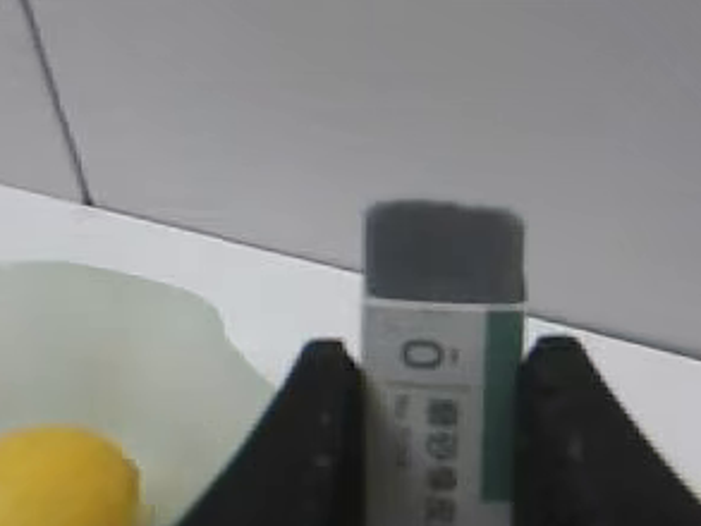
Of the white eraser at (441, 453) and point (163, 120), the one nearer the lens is the white eraser at (441, 453).
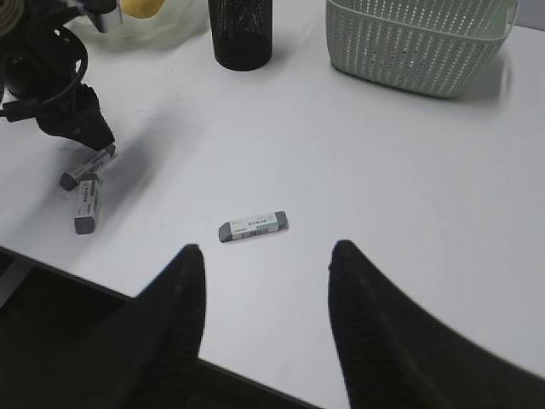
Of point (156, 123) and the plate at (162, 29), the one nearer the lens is point (156, 123).
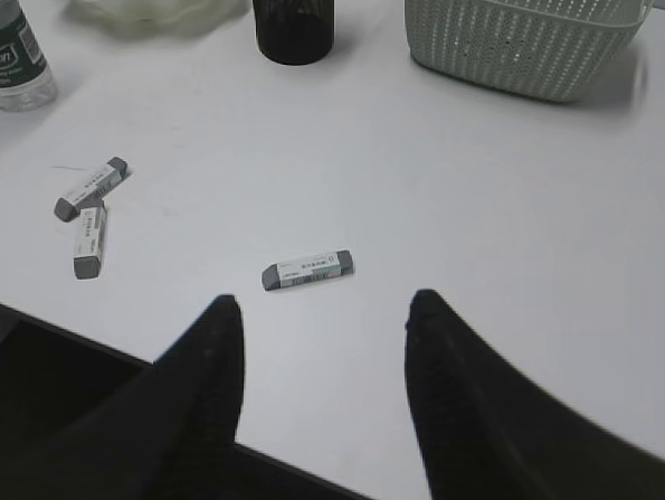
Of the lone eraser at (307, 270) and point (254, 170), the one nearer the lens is the lone eraser at (307, 270).
